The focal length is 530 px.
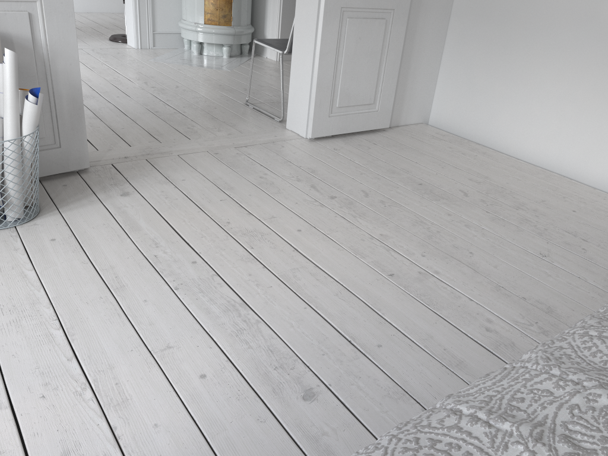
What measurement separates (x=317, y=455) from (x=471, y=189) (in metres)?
1.93

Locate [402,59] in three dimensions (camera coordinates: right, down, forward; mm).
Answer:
(649, -1100, 3480)

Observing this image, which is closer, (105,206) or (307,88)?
(105,206)

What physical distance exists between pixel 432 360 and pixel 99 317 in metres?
0.99

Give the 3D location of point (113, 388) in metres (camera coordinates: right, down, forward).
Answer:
(-0.48, 0.41, 1.33)

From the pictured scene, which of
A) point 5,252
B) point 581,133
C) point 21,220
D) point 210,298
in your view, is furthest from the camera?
point 581,133

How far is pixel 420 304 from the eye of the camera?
1.78m

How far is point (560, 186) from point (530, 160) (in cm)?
41

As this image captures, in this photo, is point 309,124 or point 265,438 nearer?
point 265,438

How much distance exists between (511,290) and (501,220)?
62 centimetres

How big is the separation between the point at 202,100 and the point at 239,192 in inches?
65.1

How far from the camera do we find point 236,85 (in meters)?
4.39

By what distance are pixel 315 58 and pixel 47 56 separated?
4.71 feet

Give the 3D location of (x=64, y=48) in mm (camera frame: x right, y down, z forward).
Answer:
(-1008, -748, 2216)

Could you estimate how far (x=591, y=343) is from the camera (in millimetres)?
721

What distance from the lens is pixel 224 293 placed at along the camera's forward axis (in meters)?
1.74

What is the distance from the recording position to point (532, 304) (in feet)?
6.05

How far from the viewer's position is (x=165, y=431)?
48.4 inches

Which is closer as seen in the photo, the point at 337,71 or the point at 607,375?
the point at 607,375

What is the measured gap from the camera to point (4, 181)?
6.46 ft

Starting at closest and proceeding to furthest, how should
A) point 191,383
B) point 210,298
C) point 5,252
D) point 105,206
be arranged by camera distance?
point 191,383
point 210,298
point 5,252
point 105,206

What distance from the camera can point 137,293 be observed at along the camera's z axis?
169 cm

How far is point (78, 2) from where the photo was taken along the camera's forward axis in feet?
24.3
